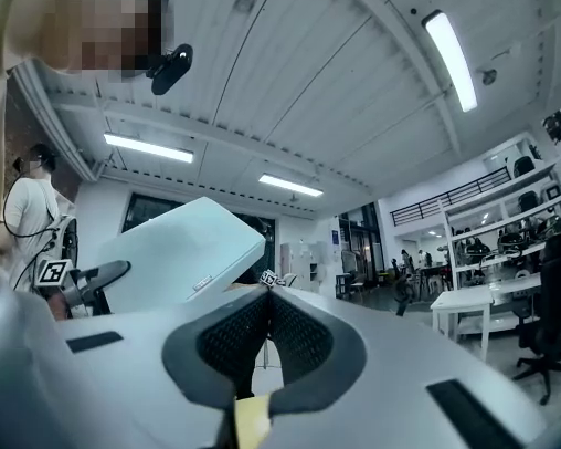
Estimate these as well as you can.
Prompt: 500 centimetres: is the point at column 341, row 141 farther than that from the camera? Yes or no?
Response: no

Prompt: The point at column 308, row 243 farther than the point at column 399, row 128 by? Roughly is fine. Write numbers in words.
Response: two hundred forty-four centimetres

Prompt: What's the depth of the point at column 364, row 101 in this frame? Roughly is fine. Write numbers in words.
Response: one hundred fifty-one centimetres

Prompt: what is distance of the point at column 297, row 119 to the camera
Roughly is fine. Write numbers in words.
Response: one hundred eighty-four centimetres

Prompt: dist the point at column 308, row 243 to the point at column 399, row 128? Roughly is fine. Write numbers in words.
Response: three hundred eighteen centimetres

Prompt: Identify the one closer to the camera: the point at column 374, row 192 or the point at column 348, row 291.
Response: the point at column 374, row 192

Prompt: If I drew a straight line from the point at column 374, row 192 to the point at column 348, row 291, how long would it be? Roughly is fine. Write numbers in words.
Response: three hundred six centimetres

